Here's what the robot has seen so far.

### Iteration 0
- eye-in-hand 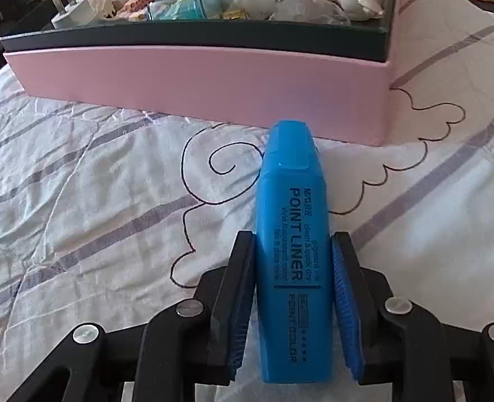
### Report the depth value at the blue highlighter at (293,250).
Approx. 10.6 cm.

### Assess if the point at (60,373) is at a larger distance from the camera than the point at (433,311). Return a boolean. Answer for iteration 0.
False


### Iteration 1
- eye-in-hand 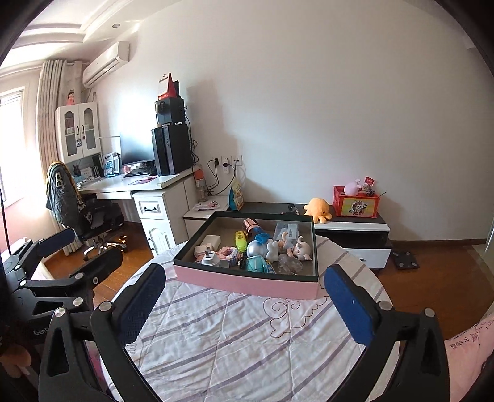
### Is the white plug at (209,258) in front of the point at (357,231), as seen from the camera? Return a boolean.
True


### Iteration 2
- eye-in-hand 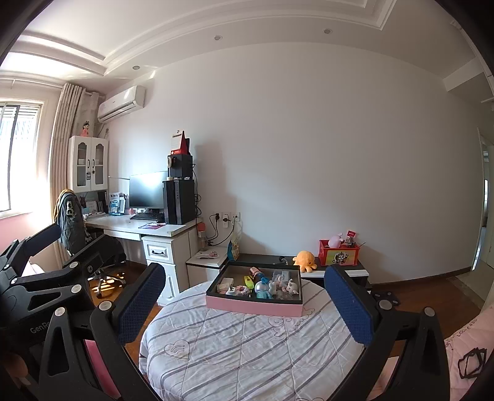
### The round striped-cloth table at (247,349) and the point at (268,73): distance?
Approx. 204.0 cm.

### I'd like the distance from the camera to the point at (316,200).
Approx. 157.7 cm.

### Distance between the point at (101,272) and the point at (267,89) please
Approx. 248.8 cm.

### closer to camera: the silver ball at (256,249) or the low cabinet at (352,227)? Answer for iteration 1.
The silver ball.

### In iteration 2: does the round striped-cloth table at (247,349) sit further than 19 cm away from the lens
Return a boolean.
True

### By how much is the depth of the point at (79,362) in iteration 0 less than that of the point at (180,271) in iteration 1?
30.1 cm.

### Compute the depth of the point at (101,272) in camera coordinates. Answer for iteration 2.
Approx. 150.9 cm.

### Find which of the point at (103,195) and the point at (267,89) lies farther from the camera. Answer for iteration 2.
The point at (103,195).

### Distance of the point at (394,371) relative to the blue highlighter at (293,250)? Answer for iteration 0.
Approx. 5.0 cm.

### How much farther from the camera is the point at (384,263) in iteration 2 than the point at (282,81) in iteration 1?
33.6 cm.

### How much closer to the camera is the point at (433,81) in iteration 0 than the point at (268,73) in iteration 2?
133.8 cm.

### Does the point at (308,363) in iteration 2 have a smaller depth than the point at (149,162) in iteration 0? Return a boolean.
False

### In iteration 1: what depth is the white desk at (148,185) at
Approx. 115.2 cm.

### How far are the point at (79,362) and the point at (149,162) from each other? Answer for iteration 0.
Approx. 12.2 cm.

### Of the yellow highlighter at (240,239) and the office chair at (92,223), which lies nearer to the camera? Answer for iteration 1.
The yellow highlighter.

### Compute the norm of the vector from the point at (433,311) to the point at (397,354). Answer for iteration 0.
Approx. 4.8 cm.

